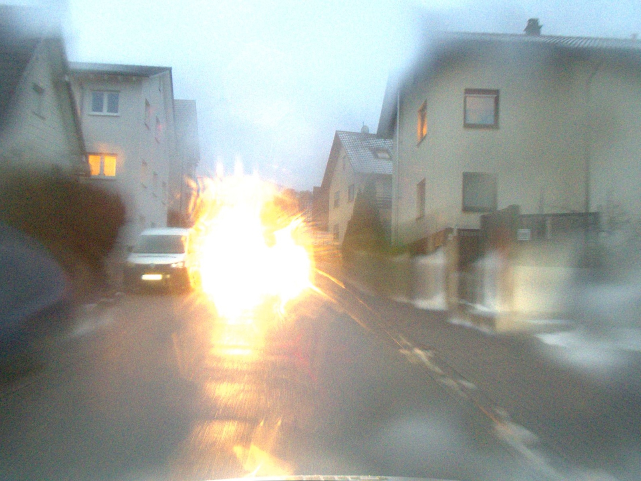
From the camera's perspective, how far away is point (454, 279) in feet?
62.7

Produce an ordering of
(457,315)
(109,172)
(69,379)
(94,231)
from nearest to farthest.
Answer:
(69,379), (457,315), (94,231), (109,172)

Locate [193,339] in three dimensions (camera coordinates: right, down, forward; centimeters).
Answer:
(-196, 145, 994)

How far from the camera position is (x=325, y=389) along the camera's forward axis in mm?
6881

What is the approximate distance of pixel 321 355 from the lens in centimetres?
861

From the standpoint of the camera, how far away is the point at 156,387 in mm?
6852

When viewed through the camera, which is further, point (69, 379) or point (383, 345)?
point (383, 345)

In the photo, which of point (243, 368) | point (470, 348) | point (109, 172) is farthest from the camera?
point (109, 172)

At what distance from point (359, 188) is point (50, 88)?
27.4 meters

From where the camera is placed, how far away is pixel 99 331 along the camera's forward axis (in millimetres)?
10841

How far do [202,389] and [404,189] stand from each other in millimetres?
22275

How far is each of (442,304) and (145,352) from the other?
758 cm

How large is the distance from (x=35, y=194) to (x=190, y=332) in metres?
8.08

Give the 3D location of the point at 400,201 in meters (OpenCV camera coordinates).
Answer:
(3.62, -1.70, 29.42)

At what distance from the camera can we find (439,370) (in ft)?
25.4

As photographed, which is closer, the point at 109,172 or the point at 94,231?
the point at 94,231

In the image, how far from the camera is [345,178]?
55.7m

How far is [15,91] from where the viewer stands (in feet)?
60.7

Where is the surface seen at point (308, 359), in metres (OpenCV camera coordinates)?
(-0.16, 1.45, 8.28)

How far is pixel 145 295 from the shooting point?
57.2 ft

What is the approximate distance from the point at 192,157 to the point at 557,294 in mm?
54904

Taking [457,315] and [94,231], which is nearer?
[457,315]

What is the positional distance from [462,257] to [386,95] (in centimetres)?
1272
